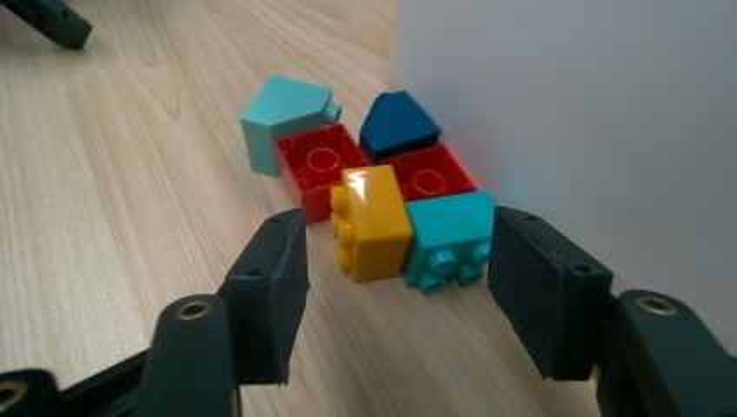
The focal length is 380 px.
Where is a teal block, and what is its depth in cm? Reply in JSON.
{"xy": [291, 108], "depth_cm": 15.7}
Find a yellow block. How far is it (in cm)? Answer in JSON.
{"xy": [369, 219], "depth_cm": 12.8}
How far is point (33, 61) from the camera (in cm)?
20.6
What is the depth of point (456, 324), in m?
0.140
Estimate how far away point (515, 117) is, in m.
0.123
